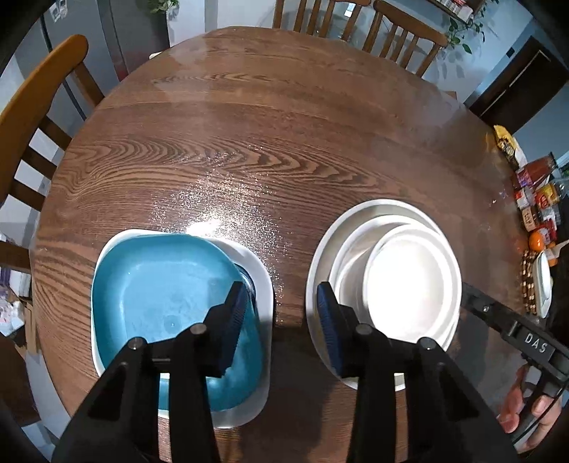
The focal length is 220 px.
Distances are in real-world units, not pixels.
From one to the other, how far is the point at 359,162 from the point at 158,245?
222 mm

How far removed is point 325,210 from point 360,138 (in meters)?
0.122

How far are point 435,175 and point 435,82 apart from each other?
4.586ft

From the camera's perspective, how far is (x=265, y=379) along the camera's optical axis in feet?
0.424

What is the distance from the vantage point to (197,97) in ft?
0.757

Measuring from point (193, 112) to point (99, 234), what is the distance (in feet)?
0.580

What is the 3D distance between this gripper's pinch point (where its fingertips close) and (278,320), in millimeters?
53

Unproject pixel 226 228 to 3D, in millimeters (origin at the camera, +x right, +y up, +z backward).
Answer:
(-51, 4, -185)

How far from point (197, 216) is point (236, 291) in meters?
0.102

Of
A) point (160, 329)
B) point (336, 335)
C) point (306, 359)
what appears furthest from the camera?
point (306, 359)

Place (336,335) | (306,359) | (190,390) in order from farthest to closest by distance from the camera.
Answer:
1. (306,359)
2. (336,335)
3. (190,390)

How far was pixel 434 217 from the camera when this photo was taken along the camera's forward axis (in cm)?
23.3

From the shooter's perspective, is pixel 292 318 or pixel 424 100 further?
pixel 424 100

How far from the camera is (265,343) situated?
14.1 centimetres

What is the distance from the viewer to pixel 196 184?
193mm

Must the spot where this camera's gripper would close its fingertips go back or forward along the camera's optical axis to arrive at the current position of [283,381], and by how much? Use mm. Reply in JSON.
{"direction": "forward", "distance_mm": 21}

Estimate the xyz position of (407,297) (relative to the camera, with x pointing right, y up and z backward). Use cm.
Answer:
(8.6, -4.5, -13.1)

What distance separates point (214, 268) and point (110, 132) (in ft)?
0.807

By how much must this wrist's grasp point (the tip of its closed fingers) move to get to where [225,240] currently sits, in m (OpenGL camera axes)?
(-0.043, 0.029, -0.023)

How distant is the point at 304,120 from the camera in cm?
24.2

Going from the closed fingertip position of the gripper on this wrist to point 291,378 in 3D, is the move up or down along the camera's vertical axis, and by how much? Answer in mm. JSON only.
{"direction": "down", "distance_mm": 87}

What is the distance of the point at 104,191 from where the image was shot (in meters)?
0.173

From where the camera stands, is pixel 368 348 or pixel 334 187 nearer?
pixel 368 348

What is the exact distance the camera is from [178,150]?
20.1cm

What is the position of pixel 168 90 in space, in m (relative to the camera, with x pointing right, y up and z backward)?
(-0.168, 0.205, -0.230)

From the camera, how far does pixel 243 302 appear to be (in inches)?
4.37

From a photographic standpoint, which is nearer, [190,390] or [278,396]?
[190,390]
